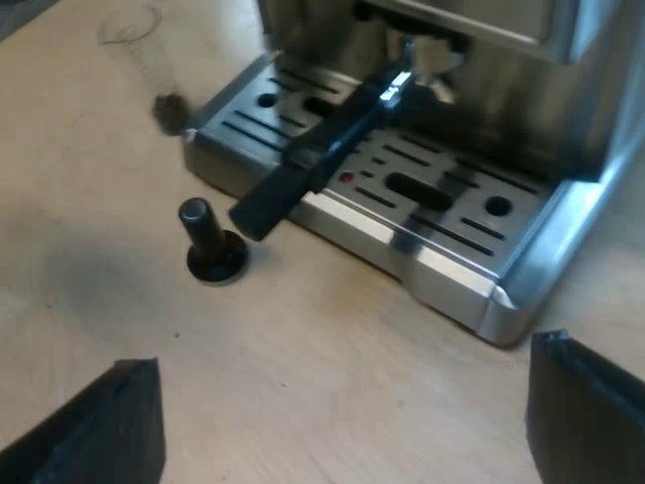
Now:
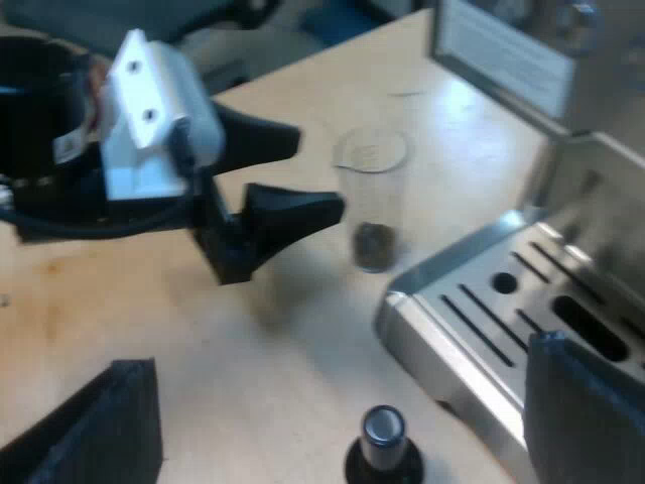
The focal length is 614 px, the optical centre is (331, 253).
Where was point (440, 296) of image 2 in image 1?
[221, 123]
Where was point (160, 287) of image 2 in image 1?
[1, 200]
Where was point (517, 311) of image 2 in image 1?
[280, 116]
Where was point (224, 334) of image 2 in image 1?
[67, 215]
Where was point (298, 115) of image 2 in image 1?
[82, 35]
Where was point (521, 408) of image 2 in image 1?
hidden
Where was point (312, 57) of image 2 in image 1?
out of view
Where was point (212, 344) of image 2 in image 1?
[59, 225]
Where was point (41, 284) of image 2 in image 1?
out of view
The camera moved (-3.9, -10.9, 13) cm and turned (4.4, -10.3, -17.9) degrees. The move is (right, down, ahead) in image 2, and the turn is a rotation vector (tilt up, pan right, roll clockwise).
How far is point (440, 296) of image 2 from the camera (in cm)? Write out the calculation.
Match in image 1: (221, 123)
Lens distortion: small
Without the rotation = (221, 123) rotated by (-4.4, 10.3, 17.9) degrees = (368, 162)
Disparity in y = 162 - 296 = -134 px
Pixels from centre = 162 - 253 = -91 px
Depth = (focal length * move down - pixels from centre * move ahead) / disparity = (614 * (-10.9) - (-91) * 13) / (-134) = (-6692.6 - (-1183)) / (-134) = -5509.6 / (-134) = 41.1 cm
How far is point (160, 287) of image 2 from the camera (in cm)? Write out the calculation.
Match in image 1: (1, 200)
Lens distortion: small
Without the rotation = (1, 200) rotated by (-4.4, 10.3, 17.9) degrees = (155, 174)
Disparity in y = 174 - 287 = -113 px
Pixels from centre = 174 - 253 = -79 px
Depth = (focal length * move down - pixels from centre * move ahead) / disparity = (614 * (-10.9) - (-79) * 13) / (-113) = (-6692.6 - (-1027)) / (-113) = -5665.6 / (-113) = 50.1 cm
